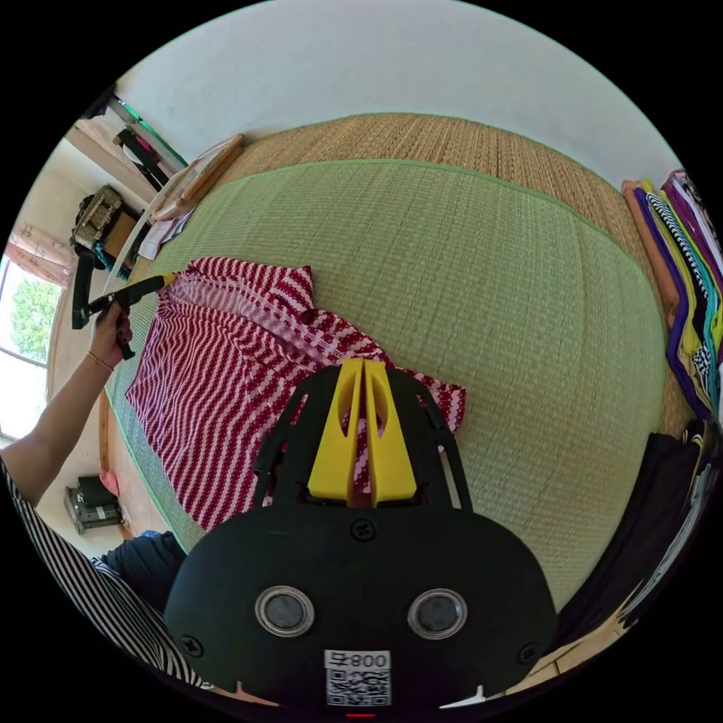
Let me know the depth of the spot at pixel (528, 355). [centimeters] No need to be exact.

14cm

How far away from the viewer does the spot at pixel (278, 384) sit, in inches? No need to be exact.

7in

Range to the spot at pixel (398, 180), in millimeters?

190mm

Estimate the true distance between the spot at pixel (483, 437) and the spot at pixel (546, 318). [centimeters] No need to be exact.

11cm

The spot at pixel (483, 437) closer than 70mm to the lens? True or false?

False

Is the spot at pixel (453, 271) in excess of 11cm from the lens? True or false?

True

